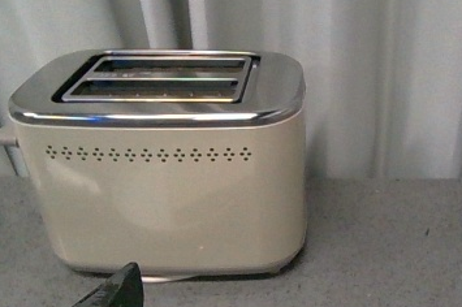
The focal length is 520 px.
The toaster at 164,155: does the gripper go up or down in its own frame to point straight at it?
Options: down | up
down
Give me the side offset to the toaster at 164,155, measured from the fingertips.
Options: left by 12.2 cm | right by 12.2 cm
left by 12.2 cm
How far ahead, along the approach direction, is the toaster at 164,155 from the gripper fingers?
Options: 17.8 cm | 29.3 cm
29.3 cm
